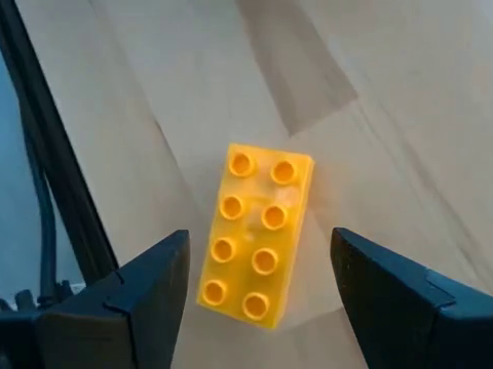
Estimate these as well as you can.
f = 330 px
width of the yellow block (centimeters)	3
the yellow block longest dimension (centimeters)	6
